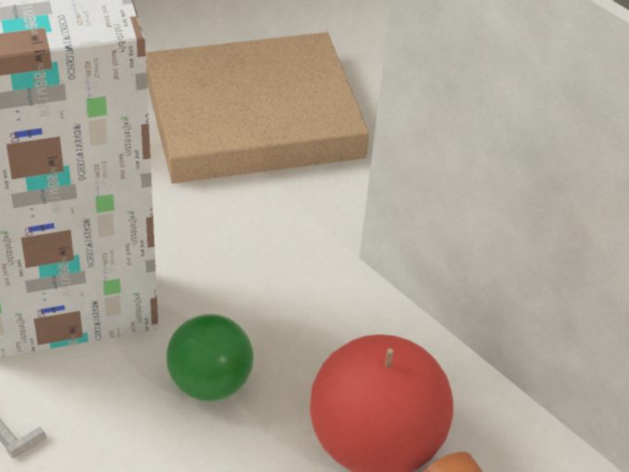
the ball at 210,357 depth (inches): 22.8
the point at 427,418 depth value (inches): 21.6
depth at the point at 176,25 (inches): 31.6
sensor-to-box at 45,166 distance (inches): 21.1
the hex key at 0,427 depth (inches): 22.9
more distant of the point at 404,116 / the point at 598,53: point at 404,116
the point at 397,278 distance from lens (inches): 25.9
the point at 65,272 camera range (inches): 23.1
